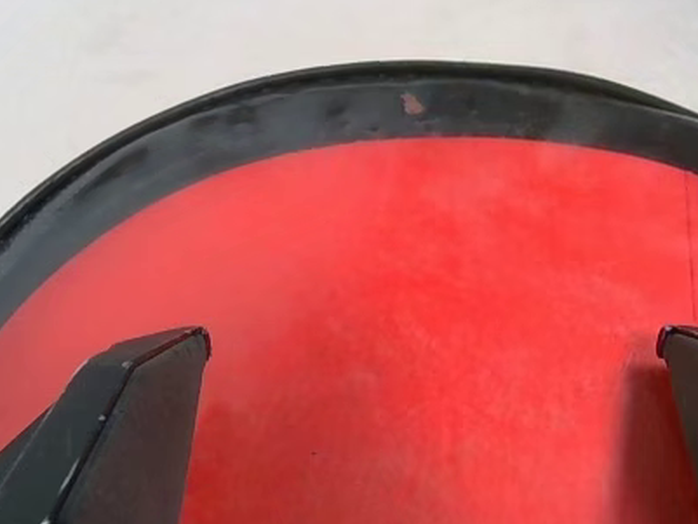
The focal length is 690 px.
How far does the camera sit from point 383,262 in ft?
0.439

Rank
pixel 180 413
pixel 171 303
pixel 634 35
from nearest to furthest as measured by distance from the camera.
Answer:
pixel 180 413, pixel 171 303, pixel 634 35

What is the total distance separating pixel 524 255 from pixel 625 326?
23mm

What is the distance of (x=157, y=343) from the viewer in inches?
3.66

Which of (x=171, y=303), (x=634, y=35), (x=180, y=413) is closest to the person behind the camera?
(x=180, y=413)

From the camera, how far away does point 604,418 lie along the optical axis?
0.347 ft

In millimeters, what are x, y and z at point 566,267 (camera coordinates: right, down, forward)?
(40, 1, 126)

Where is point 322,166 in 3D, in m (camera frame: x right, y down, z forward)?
(-0.006, -0.021, 0.151)

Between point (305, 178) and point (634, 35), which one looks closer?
point (305, 178)

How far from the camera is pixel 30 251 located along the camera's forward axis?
0.151 meters

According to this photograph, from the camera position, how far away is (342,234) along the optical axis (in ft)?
0.458

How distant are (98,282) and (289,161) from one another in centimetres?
4.8

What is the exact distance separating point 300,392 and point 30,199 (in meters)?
0.079

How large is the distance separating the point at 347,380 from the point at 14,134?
0.537ft

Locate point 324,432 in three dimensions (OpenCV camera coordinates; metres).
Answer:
(-0.004, 0.028, 0.113)

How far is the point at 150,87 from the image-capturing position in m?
0.235

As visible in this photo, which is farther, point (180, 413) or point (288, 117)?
point (288, 117)

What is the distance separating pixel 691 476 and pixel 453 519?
0.036m

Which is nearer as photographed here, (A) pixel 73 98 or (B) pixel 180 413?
(B) pixel 180 413

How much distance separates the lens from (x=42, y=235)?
0.153m

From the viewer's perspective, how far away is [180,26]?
0.260 meters

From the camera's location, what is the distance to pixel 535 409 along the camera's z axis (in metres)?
0.109
